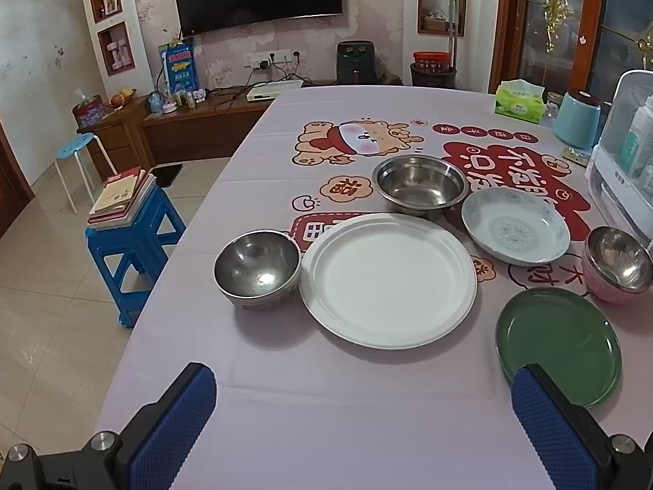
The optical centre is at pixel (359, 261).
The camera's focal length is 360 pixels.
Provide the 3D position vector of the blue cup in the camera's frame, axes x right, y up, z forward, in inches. (20.9, 14.2, 27.1)
